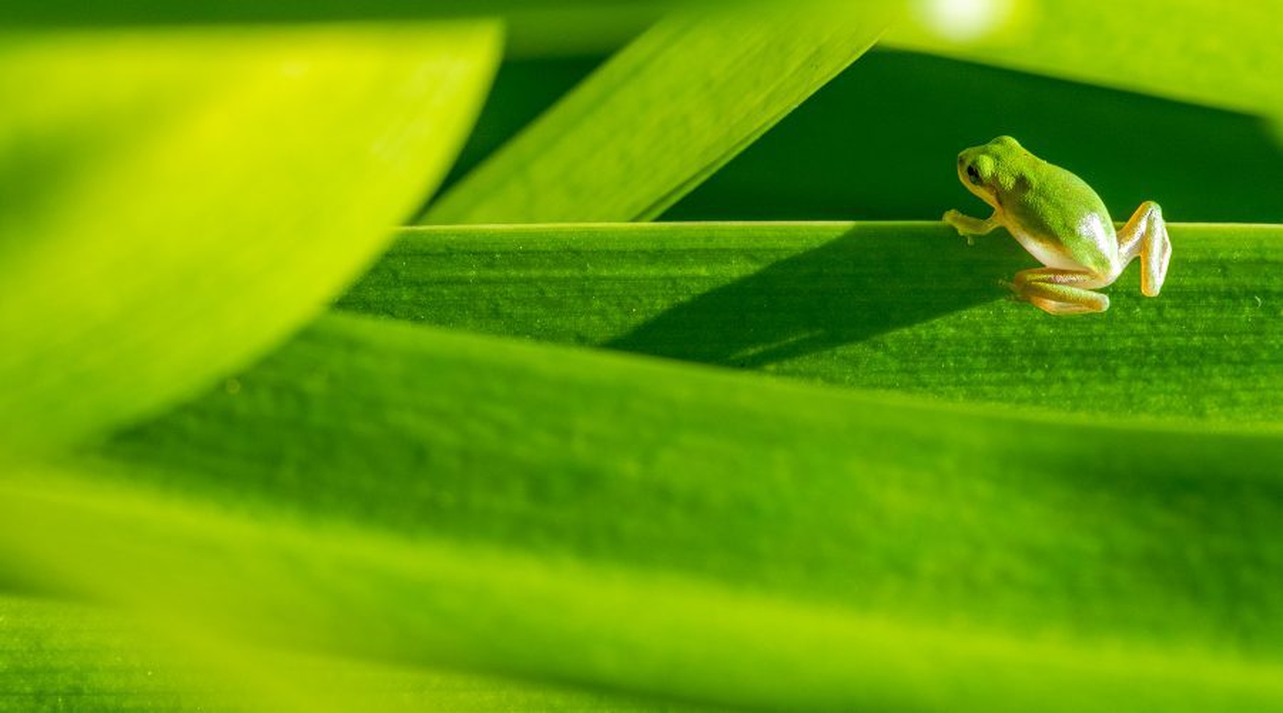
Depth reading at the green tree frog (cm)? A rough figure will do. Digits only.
20

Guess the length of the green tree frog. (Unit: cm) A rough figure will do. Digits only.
3

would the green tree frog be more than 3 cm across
No.

